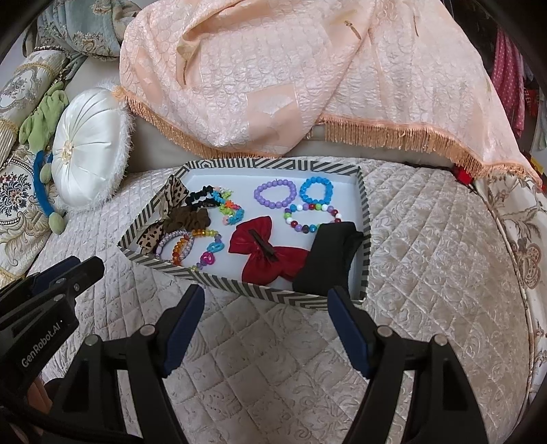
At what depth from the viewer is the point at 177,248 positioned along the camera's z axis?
10.58 inches

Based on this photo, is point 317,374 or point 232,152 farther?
point 232,152

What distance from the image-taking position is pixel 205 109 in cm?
37.6

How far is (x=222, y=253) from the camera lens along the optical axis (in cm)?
26.6

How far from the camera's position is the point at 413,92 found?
246mm

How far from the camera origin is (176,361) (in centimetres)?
6.8

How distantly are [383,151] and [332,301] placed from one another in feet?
1.27

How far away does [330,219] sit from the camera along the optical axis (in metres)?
0.28

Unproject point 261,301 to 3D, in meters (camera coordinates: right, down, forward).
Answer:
(-0.003, 0.073, 0.217)

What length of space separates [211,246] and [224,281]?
3.27 inches

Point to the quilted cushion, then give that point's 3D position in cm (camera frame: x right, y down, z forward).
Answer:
[427, 256], at (21.4, 3.0, 21.2)

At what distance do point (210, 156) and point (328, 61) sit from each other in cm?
33.8

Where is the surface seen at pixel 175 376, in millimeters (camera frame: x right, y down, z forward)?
(-91, 146, 163)

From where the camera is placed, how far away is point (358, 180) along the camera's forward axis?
0.30 meters

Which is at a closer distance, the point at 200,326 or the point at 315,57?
the point at 200,326

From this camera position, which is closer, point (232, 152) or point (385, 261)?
point (385, 261)

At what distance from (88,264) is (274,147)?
1.226 feet

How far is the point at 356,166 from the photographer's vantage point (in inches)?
11.78

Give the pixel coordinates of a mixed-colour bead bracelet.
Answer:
(311,217)
